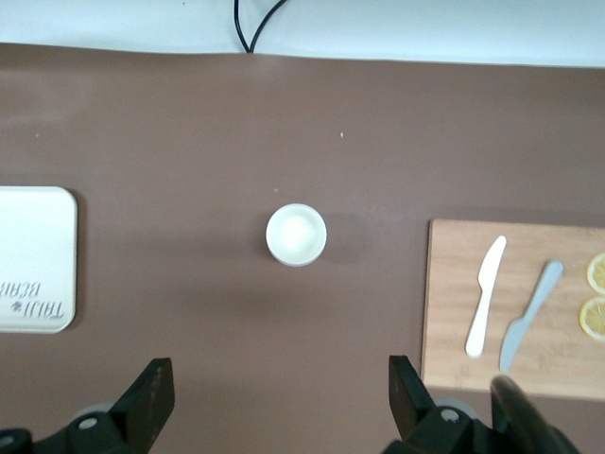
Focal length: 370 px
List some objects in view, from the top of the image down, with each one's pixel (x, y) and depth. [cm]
white plastic box: [38, 224], 55.6 cm
white bowl: [296, 234], 48.9 cm
white knife: [488, 270], 51.4 cm
white knife: [552, 271], 50.7 cm
wooden cutting board: [555, 357], 51.0 cm

